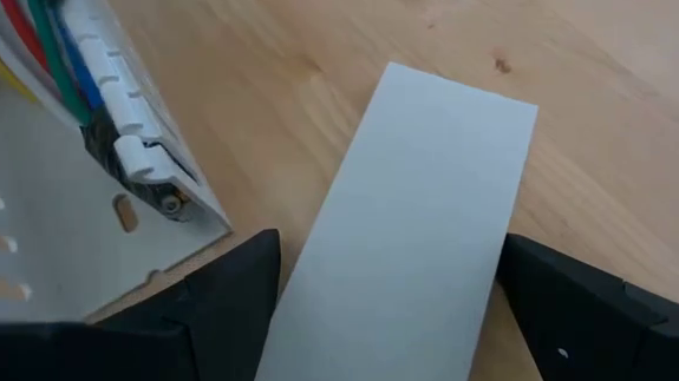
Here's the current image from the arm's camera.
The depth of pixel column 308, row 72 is 121 millimeters.
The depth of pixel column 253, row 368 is 86 millimeters.
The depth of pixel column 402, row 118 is 106 millimeters.
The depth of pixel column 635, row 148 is 106 millimeters.
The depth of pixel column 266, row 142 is 115 millimeters.
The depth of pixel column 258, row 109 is 118 millimeters.
